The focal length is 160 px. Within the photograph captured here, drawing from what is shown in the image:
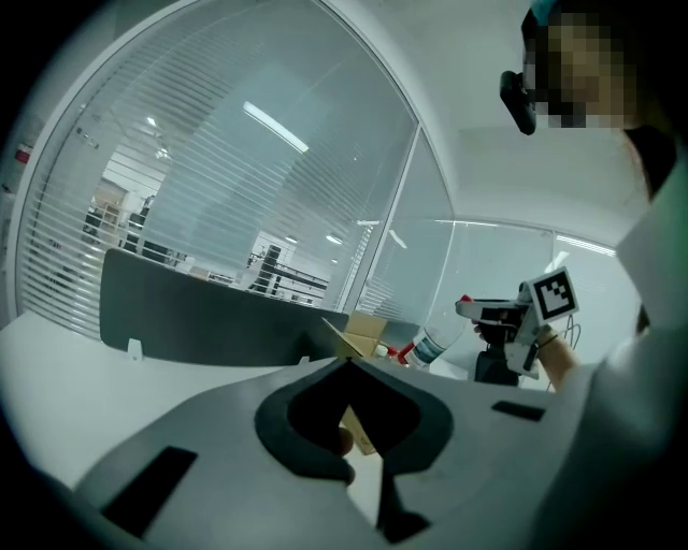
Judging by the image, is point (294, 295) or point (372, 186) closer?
point (294, 295)

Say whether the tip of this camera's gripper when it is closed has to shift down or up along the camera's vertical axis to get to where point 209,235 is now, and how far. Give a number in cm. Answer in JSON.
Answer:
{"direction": "up", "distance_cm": 16.2}

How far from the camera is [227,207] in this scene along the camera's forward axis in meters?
0.372

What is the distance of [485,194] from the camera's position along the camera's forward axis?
1.312m

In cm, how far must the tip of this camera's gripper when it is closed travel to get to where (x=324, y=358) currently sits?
63.4

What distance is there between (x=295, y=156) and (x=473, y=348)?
77.61 inches

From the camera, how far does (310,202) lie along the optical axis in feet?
1.764

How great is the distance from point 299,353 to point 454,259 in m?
1.832

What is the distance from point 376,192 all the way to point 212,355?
90.7 centimetres

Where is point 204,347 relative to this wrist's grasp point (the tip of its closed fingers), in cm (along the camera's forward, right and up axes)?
(22.3, -39.1, -14.2)

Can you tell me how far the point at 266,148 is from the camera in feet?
1.269

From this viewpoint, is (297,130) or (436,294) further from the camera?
(436,294)

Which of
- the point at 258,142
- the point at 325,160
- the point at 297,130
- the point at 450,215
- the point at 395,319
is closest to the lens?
the point at 258,142

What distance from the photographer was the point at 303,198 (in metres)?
0.518

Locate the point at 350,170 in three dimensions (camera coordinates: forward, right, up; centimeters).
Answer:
(60.8, 1.8, 44.1)

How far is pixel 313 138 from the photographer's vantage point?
0.466 m

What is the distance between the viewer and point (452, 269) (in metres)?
1.629

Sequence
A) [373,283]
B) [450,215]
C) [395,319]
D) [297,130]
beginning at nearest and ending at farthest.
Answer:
[297,130] → [373,283] → [395,319] → [450,215]

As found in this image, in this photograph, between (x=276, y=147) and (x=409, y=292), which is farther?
(x=409, y=292)

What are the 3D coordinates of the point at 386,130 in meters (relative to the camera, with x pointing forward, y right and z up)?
(0.682, 0.212, 0.778)

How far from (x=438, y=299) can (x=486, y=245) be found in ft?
2.676

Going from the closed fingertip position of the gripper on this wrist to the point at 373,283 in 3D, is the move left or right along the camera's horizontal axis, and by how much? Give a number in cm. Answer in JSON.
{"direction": "right", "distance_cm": 13.2}

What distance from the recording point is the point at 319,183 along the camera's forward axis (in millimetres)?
540

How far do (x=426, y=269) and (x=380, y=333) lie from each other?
94.5 cm

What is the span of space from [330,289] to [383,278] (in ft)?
1.119

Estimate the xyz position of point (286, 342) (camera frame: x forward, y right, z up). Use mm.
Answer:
(515, -207, -230)

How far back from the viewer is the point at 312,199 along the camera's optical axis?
539mm
